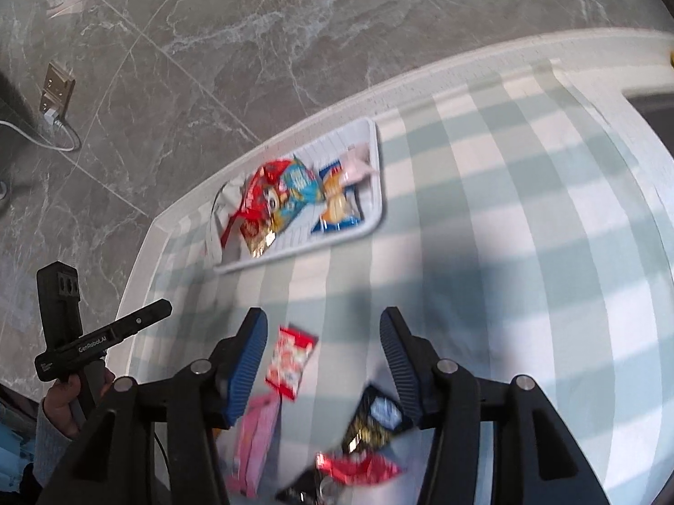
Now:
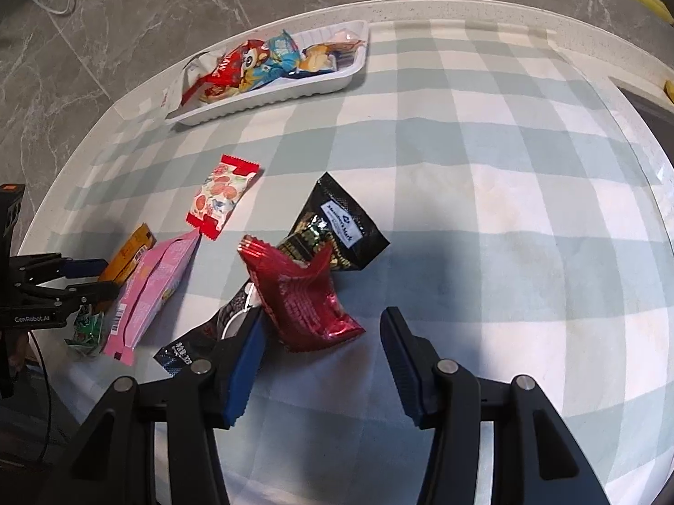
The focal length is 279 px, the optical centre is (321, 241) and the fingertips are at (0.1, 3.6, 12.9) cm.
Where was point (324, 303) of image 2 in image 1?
[378, 464]
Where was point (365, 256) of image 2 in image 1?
[402, 426]
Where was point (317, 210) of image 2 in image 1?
[366, 412]
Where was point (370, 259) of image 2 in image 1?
[406, 427]
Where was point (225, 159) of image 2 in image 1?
[283, 330]
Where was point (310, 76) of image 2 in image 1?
[335, 232]
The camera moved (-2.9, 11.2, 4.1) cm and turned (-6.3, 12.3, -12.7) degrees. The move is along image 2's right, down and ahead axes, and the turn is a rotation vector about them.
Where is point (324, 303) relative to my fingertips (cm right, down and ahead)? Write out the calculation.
Match in image 1: (378, 464)
Lens distortion: too large to triangulate
Estimated depth ≈ 11.9 cm
Right of the camera = (x - centre x) · depth / focal length = (324 - 321) · 11.9 / 279 = 0.1 cm
Down from the camera = (y - centre y) · depth / focal length = (303 - 241) · 11.9 / 279 = 2.6 cm
Offset = (right, down, depth) - fingertips = (0.1, 2.6, 11.9) - (0.1, 3.6, 12.9) = (0.0, -1.0, -1.0) cm
Between the fingers? maybe
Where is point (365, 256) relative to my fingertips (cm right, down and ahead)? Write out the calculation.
Match in image 1: (402, 426)
Lens distortion: too large to triangulate
Estimated depth ≈ 13.9 cm
Right of the camera = (x - centre x) · depth / focal length = (365 - 321) · 13.9 / 279 = 2.2 cm
Down from the camera = (y - centre y) · depth / focal length = (256 - 241) · 13.9 / 279 = 0.7 cm
Offset = (right, down, depth) - fingertips = (2.2, 0.7, 13.9) - (0.1, 3.6, 12.9) = (2.1, -2.9, 1.0) cm
Between the fingers? no
